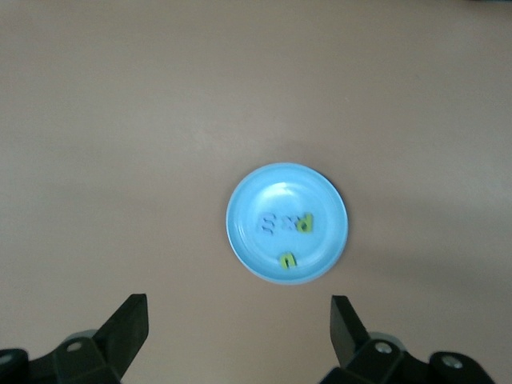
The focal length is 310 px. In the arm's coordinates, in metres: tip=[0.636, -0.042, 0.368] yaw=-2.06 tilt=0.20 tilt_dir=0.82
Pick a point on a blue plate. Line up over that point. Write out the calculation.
Blue plate: pixel (286, 222)
Where the gripper would land: (294, 224)
Offset right in the image ≈ -0.014 m
Offset up in the image ≈ 0.004 m
Image right, in the arm's axes = (cos(yaw), sin(yaw)) = (cos(-2.06), sin(-2.06)) = (-0.470, -0.883)
Image up, in the arm's axes = (-sin(yaw), cos(yaw)) = (0.883, -0.470)
Move = offset right · image right + offset up · image up = -0.014 · (-0.470, -0.883) + 0.004 · (0.883, -0.470) = (0.010, 0.010) m
Goal = tip + move = (0.636, -0.042) + (0.010, 0.010) = (0.646, -0.032) m
Length of the move = √(0.010² + 0.010²) = 0.014 m
Lined up before the move (within 0.02 m)? 0.014 < 0.02, so yes
